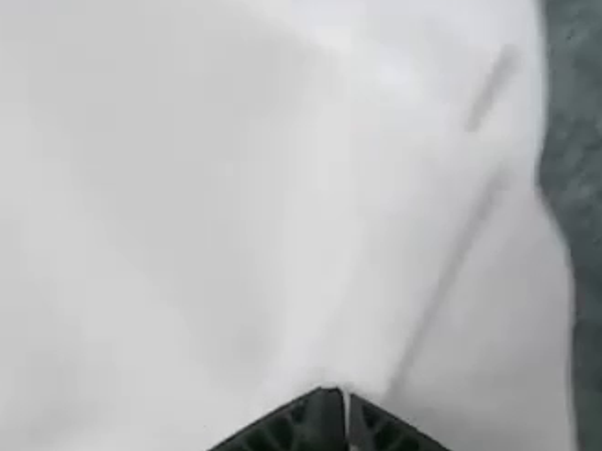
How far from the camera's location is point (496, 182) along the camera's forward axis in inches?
5.78

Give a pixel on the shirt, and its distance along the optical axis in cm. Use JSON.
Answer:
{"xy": [125, 169], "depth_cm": 13.6}

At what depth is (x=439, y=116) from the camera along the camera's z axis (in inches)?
5.64

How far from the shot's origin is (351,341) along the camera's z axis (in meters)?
0.145

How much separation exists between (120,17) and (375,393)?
0.073m

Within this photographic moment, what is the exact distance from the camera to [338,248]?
0.470 ft

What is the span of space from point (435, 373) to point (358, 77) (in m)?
0.054

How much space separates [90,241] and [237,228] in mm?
23

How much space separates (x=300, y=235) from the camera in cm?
14.2

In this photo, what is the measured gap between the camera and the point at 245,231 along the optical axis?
140mm

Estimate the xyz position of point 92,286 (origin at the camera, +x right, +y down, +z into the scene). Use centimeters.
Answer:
(-3.3, 1.0, 13.7)

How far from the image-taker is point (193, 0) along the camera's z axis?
134 millimetres

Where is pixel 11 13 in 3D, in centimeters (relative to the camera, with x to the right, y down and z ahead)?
(-4.2, -3.1, 13.0)

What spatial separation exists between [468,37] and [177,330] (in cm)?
7.0

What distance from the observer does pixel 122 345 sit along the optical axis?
0.457ft
